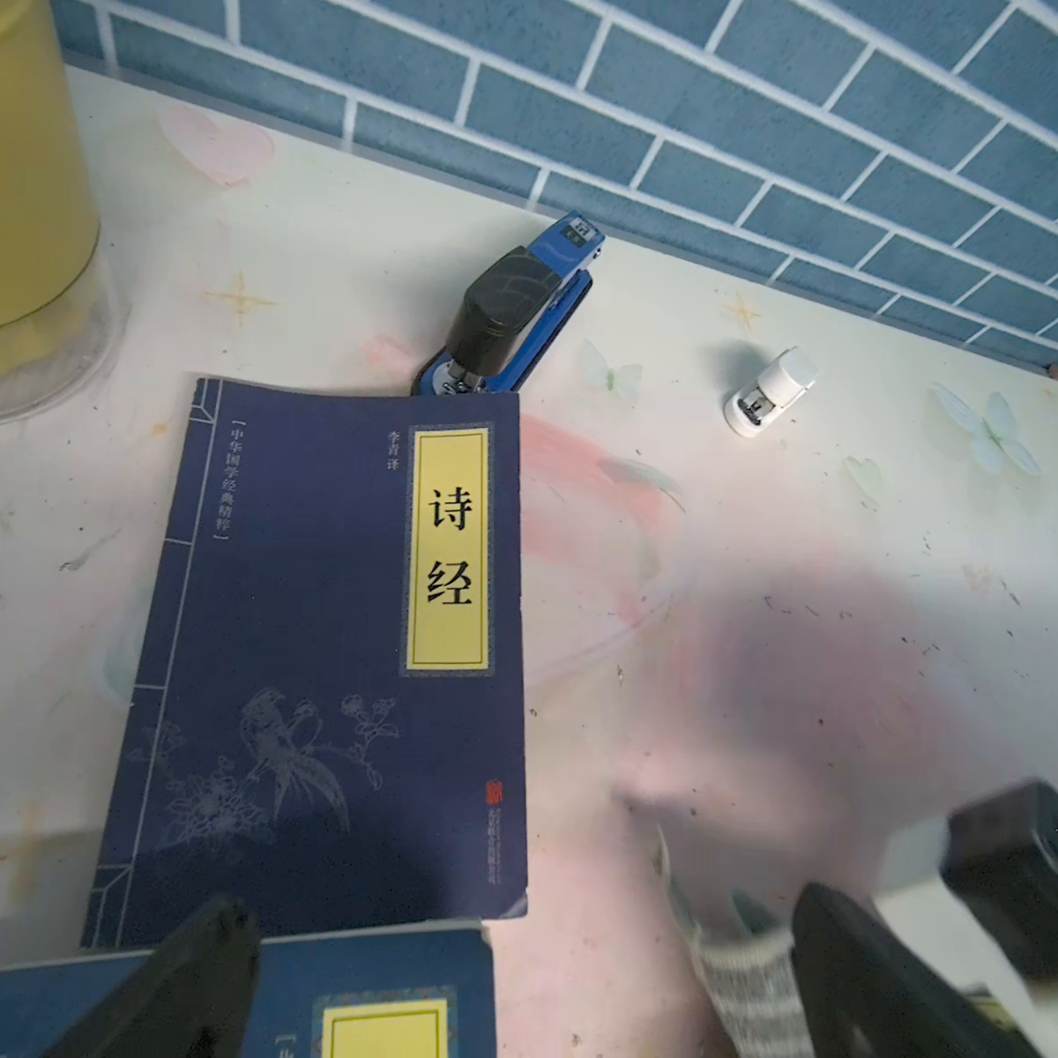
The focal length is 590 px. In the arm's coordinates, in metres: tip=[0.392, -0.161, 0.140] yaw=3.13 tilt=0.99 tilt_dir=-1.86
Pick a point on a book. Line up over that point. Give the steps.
Book: pixel (322, 773)
Going straight down, the gripper lands at: (385, 894)
Offset right in the image ≈ -0.024 m
Offset up in the image ≈ 0.033 m
Image right, in the arm's axes = (cos(yaw), sin(yaw)) = (cos(3.13), sin(3.13)) = (-1.000, 0.012)
Image up, in the arm's axes = (-sin(yaw), cos(yaw)) = (-0.012, -1.000)
Move = offset right * image right + offset up * image up = -0.024 * (-1.000, 0.012) + 0.033 * (-0.012, -1.000) = (0.024, -0.033) m
Target = tip + move = (0.392, -0.161) + (0.024, -0.033) = (0.416, -0.194) m
Length of the move = sqrt(0.024^2 + (-0.033)^2) = 0.041 m
Lined up to begin with (within 0.02 m)? 0.041 >= 0.02, so no
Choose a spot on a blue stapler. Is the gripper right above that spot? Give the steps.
Blue stapler: pixel (521, 299)
Going straight down, the gripper lands at: (385, 894)
Offset right in the image ≈ 0.025 m
Offset up in the image ≈ 0.206 m
Image right, in the arm's axes = (cos(yaw), sin(yaw)) = (cos(3.13), sin(3.13)) = (-1.000, 0.012)
Image up, in the arm's axes = (-sin(yaw), cos(yaw)) = (-0.012, -1.000)
Move = offset right * image right + offset up * image up = 0.025 * (-1.000, 0.012) + 0.206 * (-0.012, -1.000) = (-0.027, -0.206) m
Target = tip + move = (0.392, -0.161) + (-0.027, -0.206) = (0.365, -0.367) m
Length of the move = sqrt((-0.027)^2 + (-0.206)^2) = 0.208 m
Lined up (within 0.02 m)? 0.208 >= 0.02, so no
